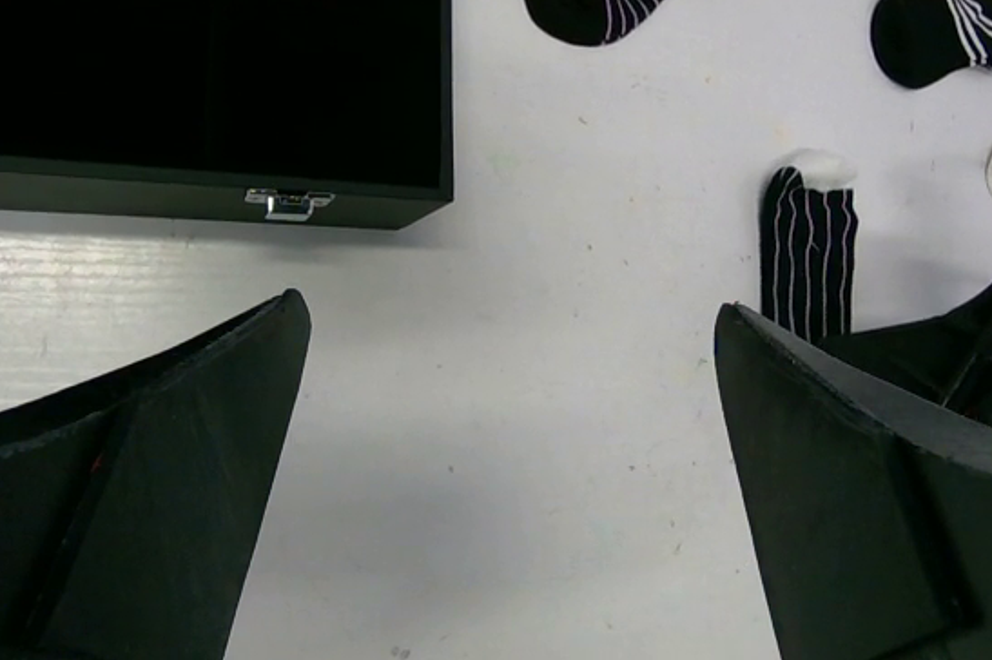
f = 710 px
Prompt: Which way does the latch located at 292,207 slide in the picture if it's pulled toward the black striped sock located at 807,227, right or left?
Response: Right.

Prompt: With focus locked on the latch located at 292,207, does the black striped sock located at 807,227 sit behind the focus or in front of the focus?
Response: Behind the focus.

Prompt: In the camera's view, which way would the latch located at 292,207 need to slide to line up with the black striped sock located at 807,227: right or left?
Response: Right.

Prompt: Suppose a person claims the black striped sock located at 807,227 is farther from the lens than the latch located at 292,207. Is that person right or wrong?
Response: Right.

